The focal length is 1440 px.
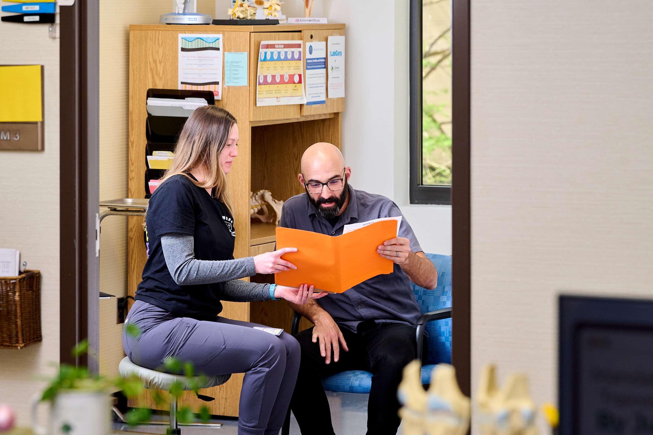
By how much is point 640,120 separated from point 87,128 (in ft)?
5.38

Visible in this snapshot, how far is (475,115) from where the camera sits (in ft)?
10.9

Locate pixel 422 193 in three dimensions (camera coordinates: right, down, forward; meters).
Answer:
(0.53, -0.13, 8.02)

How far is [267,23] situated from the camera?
263 inches

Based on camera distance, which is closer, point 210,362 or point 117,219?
point 210,362

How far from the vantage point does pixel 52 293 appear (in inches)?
164

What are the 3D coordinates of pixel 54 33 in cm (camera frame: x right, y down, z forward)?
(-76, -52, 405)

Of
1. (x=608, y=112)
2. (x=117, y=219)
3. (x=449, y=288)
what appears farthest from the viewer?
(x=117, y=219)

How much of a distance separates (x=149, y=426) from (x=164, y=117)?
54.9 inches

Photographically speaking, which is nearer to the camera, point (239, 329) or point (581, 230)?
point (581, 230)

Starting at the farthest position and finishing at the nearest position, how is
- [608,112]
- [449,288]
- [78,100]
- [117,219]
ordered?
[117,219], [449,288], [78,100], [608,112]

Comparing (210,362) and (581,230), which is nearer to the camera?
(581,230)

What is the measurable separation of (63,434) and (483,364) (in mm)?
1452

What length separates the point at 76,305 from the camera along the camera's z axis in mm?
4098

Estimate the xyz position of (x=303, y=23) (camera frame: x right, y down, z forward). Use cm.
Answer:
(-12, -99, 736)

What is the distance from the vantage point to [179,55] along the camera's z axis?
6.55 m

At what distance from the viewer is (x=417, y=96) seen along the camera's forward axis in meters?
7.97

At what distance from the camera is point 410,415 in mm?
2029

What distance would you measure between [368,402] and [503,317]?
5.25ft

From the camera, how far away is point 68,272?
4.09m

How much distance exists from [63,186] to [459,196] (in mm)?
1269

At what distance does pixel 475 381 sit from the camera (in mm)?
3398

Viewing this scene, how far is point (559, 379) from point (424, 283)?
372 centimetres
